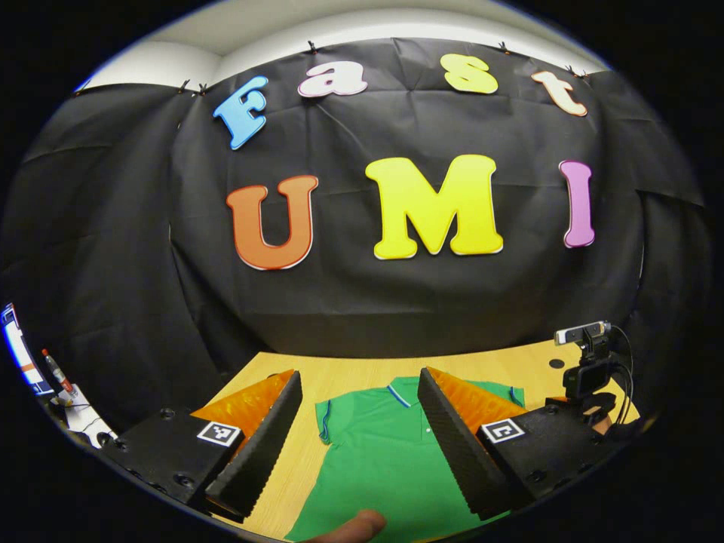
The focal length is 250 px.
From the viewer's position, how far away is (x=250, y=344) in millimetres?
756

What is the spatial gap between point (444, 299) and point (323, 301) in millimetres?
330

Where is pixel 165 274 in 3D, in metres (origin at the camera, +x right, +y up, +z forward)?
(-0.679, -0.007, 0.632)

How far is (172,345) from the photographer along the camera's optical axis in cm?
62.1

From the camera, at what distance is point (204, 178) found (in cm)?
67.1

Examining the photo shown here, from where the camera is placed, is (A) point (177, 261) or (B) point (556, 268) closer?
(B) point (556, 268)

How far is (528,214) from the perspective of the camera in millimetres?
539

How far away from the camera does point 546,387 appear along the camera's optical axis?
39.1 centimetres

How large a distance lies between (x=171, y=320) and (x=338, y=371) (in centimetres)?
61.4

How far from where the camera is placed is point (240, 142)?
2.151 feet

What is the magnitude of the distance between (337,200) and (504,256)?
0.49 metres

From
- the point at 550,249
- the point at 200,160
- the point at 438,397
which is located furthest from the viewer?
the point at 200,160

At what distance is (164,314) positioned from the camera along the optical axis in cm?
61.4

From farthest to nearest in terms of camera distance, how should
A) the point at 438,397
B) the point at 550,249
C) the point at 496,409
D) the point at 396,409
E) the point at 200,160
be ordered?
the point at 200,160 > the point at 550,249 > the point at 396,409 > the point at 438,397 > the point at 496,409

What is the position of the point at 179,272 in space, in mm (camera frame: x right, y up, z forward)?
(-653, 1, 683)

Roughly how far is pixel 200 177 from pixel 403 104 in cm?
73.4

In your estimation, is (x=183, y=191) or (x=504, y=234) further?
(x=183, y=191)

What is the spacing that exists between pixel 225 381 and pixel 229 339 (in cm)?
24.9

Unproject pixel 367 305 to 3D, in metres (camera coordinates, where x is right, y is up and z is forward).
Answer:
(0.015, -0.103, 0.648)

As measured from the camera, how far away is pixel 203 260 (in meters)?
0.68

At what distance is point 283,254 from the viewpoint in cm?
67.1

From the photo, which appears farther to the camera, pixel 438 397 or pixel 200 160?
pixel 200 160

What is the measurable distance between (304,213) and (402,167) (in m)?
0.31
